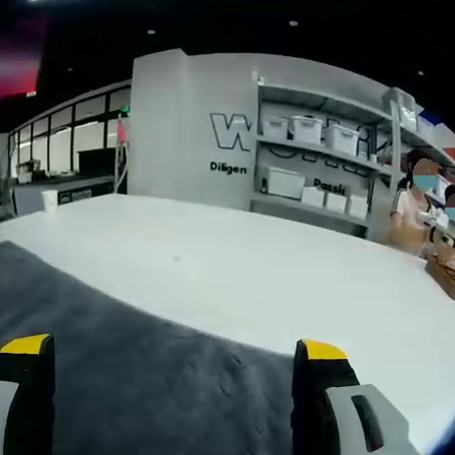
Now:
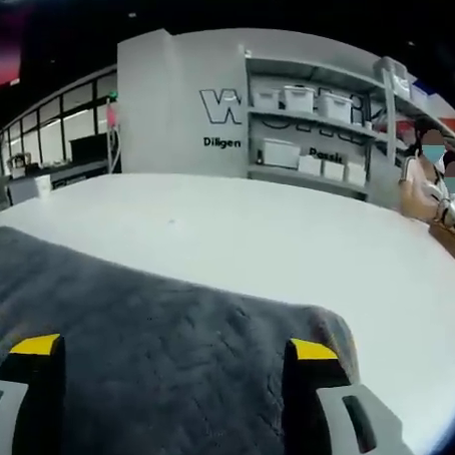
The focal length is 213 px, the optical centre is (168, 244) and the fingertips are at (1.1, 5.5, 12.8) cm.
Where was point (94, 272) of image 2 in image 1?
[103, 308]
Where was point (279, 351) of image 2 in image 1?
[266, 395]
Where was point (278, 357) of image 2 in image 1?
[265, 400]
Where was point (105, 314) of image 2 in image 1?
[119, 354]
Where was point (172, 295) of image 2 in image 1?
[179, 340]
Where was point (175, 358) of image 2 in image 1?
[179, 398]
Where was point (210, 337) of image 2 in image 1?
[209, 381]
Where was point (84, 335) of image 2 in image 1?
[97, 371]
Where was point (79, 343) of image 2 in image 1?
[92, 378]
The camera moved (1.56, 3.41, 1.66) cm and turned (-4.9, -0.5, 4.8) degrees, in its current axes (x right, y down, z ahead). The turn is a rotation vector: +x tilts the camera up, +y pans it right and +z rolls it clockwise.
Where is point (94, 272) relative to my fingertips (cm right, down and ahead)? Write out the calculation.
In image 1: (103, 308)
Lens distortion: too large to triangulate
Estimated depth ≈ 25.5 cm
Right of the camera ≈ -9.2 cm
Down from the camera ≈ 3.4 cm
Offset = (right, down, depth) - fingertips = (-9.2, 3.4, 25.5) - (1.1, 5.5, 12.8) = (-10.3, -2.1, 12.7) cm
Would closing now pinch that exact spot? no
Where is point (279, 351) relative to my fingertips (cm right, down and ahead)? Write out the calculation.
In image 1: (266, 395)
Lens distortion: too large to triangulate
Estimated depth ≈ 13.8 cm
Right of the camera ≈ 8.9 cm
Down from the camera ≈ 8.5 cm
Offset = (right, down, depth) - fingertips = (8.9, 8.5, 13.8) - (1.1, 5.5, 12.8) = (7.8, 3.0, 1.0) cm
Would closing now pinch that exact spot? no
